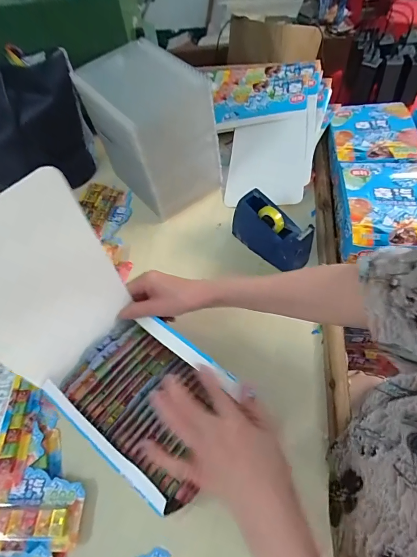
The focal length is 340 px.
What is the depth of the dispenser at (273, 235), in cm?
56.3
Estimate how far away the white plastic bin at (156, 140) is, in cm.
62.1
